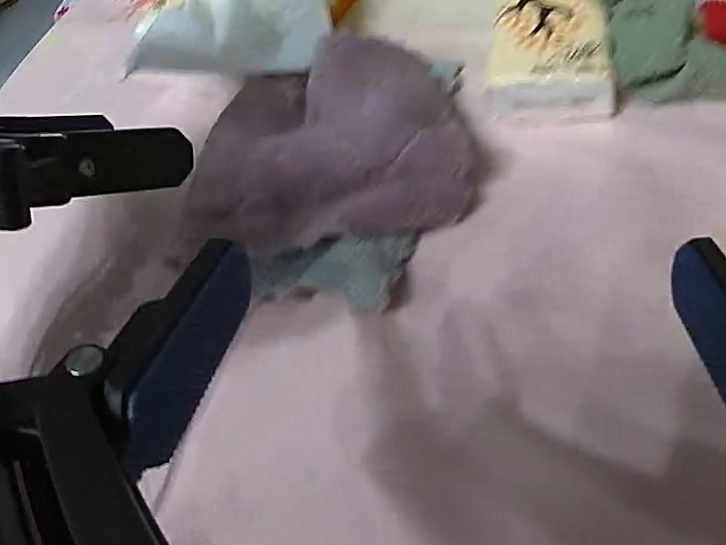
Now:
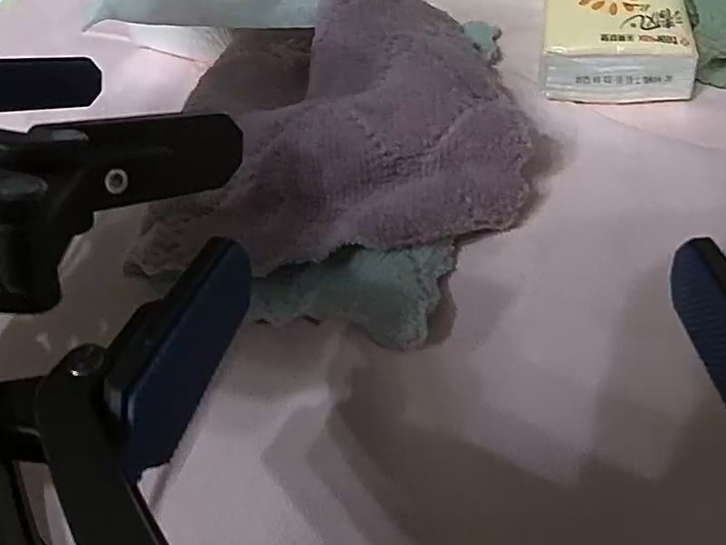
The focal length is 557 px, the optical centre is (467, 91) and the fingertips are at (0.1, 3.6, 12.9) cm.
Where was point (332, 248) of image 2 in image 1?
[317, 240]
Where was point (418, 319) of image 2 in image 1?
[380, 291]
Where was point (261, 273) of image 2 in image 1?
[262, 262]
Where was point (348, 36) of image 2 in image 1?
[334, 77]
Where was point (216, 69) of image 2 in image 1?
[233, 105]
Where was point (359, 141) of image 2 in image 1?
[340, 159]
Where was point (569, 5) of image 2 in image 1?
[509, 45]
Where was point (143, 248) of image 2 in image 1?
[178, 245]
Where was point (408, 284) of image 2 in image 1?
[375, 265]
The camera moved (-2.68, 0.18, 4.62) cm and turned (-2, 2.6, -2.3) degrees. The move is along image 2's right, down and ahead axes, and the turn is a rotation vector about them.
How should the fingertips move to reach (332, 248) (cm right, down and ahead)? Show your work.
Same point in image 1: (317, 240)
Lens distortion: too large to triangulate
Depth by eye: about 13.8 cm
Right of the camera: about -3.5 cm
Down from the camera: about 4.1 cm
From the fingertips = (right, down, depth) - fingertips = (-3.5, 4.1, 13.8) - (0.1, 3.6, 12.9) = (-3.6, 0.5, 0.9) cm
Between the fingers? maybe
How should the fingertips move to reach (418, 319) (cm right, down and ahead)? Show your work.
Same point in image 1: (380, 291)
Lens distortion: significant, but it mostly cancels in the depth
Corrected for the turn = (380, 291) rotated by (2, -2.6, 2.3) degrees = (348, 267)
Parallax in x = 348 - 418 = -70 px
Pixels from centre = 348 - 467 = -119 px
Depth = (focal length * move right - pixels from centre * move ahead) / parallax = (557 * (-2.68) - (-119) * 4.62) / (-70) = (-1492.76 - (-549.78)) / (-70) = -942.98 / (-70) = 13.5 cm
Right of the camera: about -1.3 cm
Down from the camera: about 5.8 cm
From the fingertips = (right, down, depth) - fingertips = (-1.3, 5.8, 13.5) - (0.1, 3.6, 12.9) = (-1.4, 2.2, 0.6) cm
Between the fingers? no
